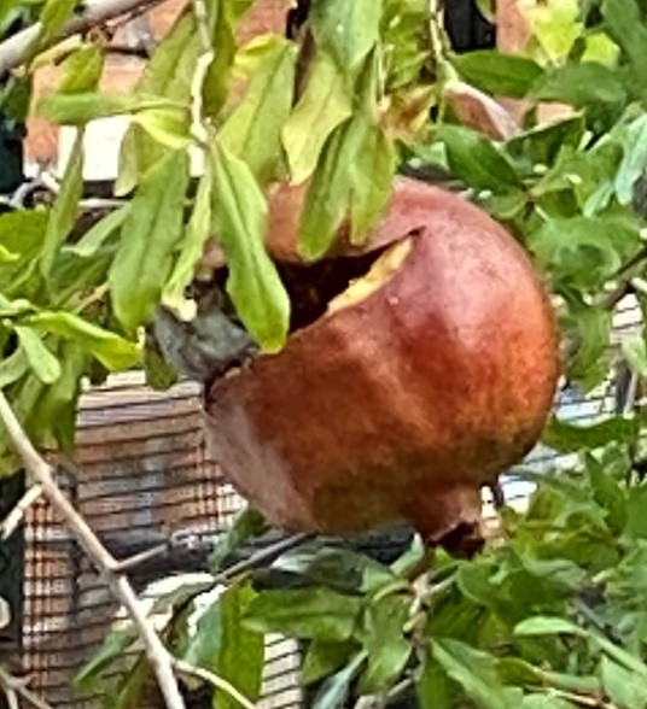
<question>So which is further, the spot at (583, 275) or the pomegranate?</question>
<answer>spot at (583, 275)</answer>
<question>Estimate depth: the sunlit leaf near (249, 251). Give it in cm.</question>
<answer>74.8</answer>
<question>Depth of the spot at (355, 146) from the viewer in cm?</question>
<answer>78.0</answer>
